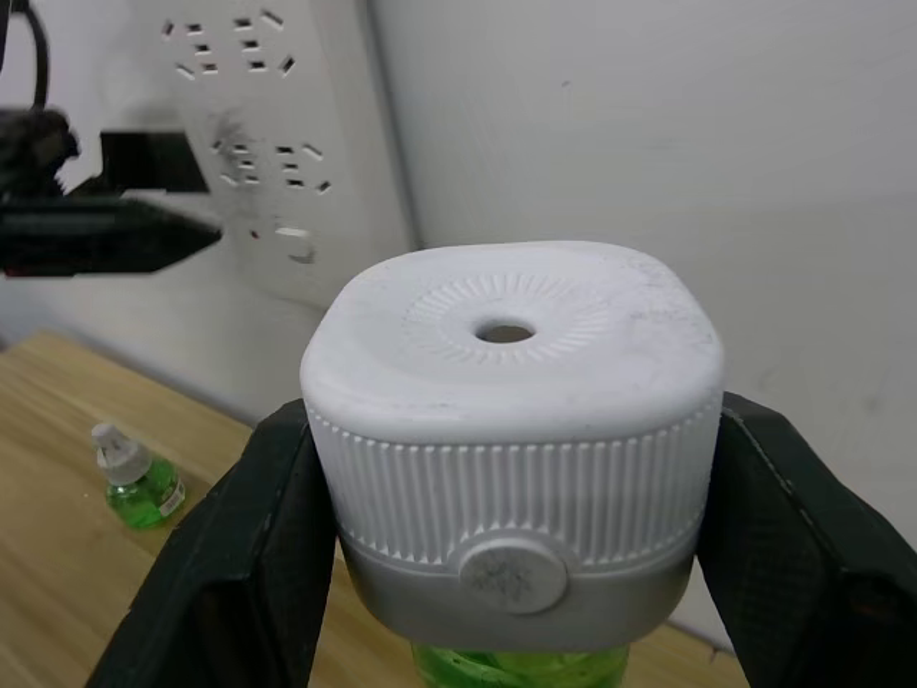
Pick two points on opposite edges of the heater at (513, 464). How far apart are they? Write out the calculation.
Real size ≈ 5.0 cm
Endpoints: (321, 464), (711, 464)
Size in pixels = 711 − 321 = 390 px
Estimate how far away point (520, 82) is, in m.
0.190
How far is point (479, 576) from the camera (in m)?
0.069
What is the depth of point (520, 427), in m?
0.061
